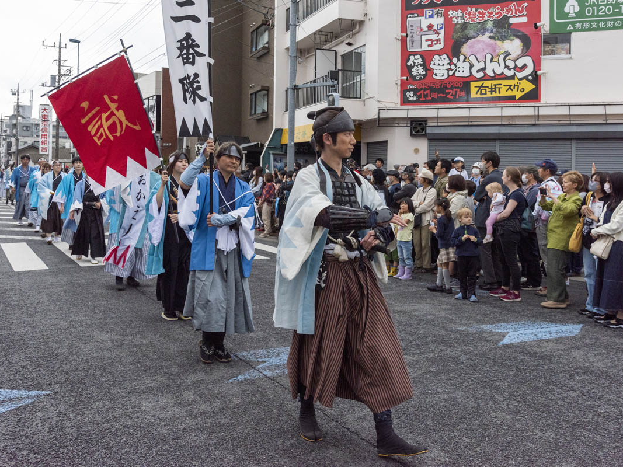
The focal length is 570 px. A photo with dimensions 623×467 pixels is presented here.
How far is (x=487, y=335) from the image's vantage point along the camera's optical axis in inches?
224

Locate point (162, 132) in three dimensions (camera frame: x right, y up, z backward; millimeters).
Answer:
(-9144, 6198, -35079)

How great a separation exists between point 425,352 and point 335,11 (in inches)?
659

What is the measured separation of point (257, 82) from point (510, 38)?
14.0 m

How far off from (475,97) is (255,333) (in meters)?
14.3

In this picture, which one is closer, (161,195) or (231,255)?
(231,255)

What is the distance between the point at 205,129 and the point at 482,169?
6.10m

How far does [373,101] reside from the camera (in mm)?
19071

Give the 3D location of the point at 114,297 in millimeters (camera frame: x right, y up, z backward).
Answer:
(-2578, -838, -7519)

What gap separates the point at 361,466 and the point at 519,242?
236 inches

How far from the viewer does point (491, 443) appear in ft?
10.9

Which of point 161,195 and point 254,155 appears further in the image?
point 254,155

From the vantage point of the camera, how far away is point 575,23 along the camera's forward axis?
660 inches

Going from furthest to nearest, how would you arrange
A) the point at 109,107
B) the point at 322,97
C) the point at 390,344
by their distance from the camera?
the point at 322,97 → the point at 109,107 → the point at 390,344

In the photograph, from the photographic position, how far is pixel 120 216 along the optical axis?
819cm

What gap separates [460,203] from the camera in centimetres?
856

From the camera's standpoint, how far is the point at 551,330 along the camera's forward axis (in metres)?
5.95

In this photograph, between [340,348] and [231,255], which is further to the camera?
[231,255]

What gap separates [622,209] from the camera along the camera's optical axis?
6183mm

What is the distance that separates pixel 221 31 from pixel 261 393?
95.9 feet

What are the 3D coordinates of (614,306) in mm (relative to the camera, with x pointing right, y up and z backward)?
(3240, -783, -6072)

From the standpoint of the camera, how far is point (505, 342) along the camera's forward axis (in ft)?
17.9

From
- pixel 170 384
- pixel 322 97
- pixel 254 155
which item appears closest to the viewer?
pixel 170 384
